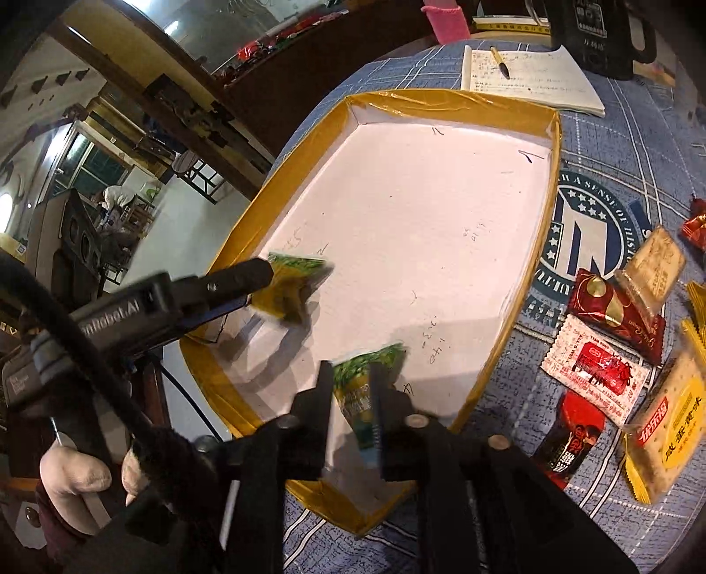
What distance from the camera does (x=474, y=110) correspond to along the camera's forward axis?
181 mm

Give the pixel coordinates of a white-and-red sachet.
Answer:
[596, 369]

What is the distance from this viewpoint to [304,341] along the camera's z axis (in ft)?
0.643

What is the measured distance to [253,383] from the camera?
0.668 feet

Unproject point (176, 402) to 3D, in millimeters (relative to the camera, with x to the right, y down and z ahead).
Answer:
(-1133, 681, 1423)

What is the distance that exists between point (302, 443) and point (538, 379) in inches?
5.06

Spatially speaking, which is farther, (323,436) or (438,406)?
(438,406)

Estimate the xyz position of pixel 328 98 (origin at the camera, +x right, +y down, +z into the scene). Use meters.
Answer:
(-0.044, -0.399, 0.435)

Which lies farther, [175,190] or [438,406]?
[175,190]

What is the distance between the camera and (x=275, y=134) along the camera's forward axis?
107.0 centimetres

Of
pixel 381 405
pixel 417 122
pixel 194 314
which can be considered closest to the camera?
pixel 381 405

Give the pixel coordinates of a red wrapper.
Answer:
[616, 314]

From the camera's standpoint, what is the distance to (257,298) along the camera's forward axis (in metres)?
0.205

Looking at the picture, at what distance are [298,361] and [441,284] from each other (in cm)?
11.3

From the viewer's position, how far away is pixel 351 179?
242 mm

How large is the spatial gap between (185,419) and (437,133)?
1.800 m

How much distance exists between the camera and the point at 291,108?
0.999 metres

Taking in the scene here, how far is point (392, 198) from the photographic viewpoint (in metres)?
0.211

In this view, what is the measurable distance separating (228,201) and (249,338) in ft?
7.212
